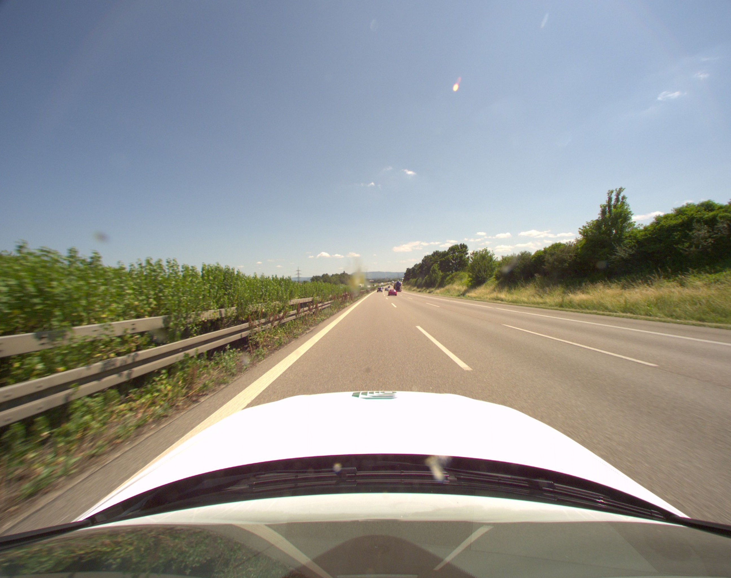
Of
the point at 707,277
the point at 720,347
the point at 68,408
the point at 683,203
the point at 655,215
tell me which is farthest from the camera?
the point at 655,215

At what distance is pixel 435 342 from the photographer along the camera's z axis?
772 centimetres

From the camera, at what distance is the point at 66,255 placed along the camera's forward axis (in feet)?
10.5

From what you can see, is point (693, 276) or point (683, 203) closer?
point (693, 276)

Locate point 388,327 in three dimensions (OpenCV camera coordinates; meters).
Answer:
(0.72, 1.57, 10.84)

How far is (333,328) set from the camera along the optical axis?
421 inches

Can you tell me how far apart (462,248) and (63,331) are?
80.7m

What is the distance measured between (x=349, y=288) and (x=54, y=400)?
103 ft

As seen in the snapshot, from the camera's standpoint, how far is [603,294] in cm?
1878

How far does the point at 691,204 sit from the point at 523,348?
865 inches

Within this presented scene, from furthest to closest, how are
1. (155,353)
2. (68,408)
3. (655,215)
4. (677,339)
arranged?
(655,215) > (677,339) > (155,353) > (68,408)

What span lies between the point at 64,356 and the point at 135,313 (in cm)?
132

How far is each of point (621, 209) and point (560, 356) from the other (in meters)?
24.5

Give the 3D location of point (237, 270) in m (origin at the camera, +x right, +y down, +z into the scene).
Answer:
(-3.12, -0.39, 6.39)

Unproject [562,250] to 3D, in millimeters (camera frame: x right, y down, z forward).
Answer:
(19188, -3659, 27335)

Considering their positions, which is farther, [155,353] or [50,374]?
[155,353]

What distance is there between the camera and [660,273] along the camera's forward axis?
60.3ft

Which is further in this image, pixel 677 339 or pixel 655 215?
pixel 655 215

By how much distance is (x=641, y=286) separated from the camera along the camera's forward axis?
17.8m

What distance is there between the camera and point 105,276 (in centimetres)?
337

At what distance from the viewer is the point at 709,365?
210 inches

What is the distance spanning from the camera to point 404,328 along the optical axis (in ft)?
34.6

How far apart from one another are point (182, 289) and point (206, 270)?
108cm
